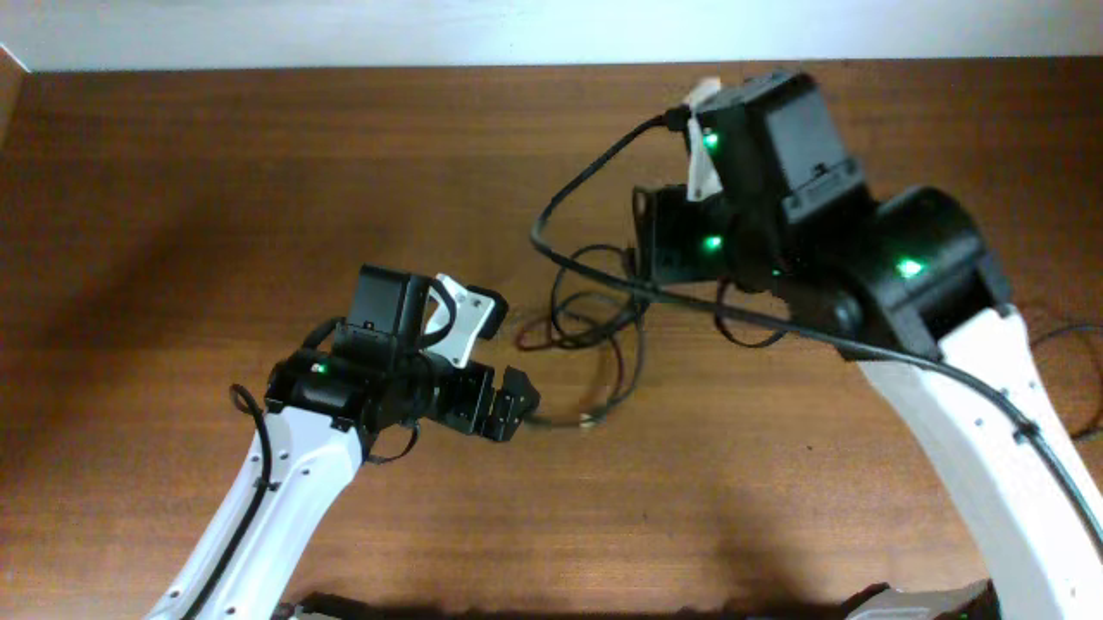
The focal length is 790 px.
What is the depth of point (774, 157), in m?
0.405
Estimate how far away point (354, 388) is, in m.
0.548
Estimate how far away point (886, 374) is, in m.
0.388
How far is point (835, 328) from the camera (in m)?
0.379
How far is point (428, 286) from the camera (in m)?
0.644
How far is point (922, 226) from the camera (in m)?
0.374
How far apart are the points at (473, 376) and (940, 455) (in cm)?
40.2
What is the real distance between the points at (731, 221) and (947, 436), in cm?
17.6
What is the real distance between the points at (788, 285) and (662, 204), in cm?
14.1
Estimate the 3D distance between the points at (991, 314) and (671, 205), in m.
0.209
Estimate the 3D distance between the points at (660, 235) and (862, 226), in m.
0.161
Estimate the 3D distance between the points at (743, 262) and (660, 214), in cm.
7.4
